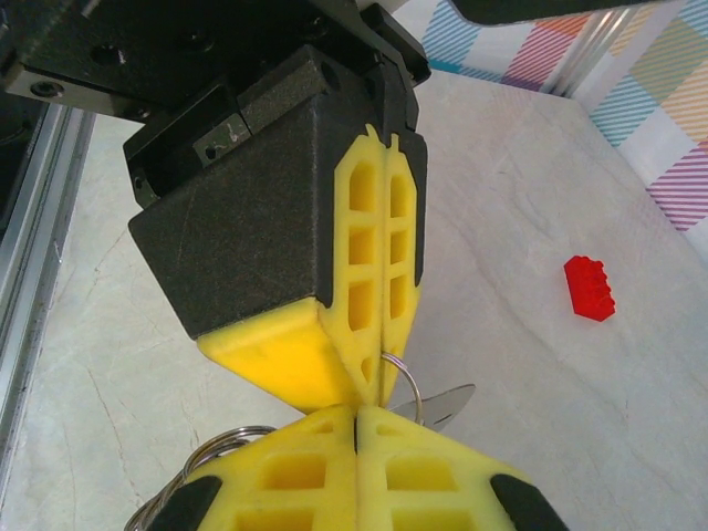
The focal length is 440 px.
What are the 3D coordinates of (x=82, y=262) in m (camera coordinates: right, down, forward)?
(-0.188, -0.003, 0.304)

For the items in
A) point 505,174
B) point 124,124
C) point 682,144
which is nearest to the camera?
point 124,124

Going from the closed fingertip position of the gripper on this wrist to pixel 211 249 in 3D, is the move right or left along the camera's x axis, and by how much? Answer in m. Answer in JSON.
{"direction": "left", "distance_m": 0.029}

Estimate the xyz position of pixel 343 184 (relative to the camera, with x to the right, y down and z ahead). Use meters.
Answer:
(-0.001, -0.016, 0.083)

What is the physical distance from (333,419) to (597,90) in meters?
0.83

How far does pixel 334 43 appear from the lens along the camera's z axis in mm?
90

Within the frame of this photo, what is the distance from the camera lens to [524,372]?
36.4cm

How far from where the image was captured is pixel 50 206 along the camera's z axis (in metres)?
0.32

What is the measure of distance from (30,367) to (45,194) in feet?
0.46

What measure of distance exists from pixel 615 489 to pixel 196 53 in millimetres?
393

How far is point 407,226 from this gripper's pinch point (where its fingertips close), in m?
0.05

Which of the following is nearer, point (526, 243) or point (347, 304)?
point (347, 304)

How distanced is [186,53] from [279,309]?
0.05m

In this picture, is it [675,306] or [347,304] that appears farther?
[675,306]

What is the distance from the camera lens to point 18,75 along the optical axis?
0.252 ft

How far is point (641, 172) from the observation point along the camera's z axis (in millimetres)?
644

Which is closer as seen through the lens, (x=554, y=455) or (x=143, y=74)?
(x=143, y=74)

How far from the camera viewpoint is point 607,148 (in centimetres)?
67.0

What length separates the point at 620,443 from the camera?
0.35 meters

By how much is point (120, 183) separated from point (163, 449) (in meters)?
0.22

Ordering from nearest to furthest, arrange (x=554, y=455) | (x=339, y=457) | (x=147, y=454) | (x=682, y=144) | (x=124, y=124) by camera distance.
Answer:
(x=339, y=457) < (x=147, y=454) < (x=554, y=455) < (x=124, y=124) < (x=682, y=144)

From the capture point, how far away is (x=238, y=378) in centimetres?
28.9

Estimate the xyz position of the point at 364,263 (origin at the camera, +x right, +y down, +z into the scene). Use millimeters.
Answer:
(3, -1, 93)

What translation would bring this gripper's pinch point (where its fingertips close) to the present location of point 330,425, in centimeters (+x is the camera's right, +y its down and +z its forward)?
(-0.5, -0.5, -1.1)

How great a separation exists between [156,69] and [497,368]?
34.1cm

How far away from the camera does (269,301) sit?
0.08 m

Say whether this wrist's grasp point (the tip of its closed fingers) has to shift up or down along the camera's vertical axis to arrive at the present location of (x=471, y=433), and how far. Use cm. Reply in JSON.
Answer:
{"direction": "down", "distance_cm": 8.6}
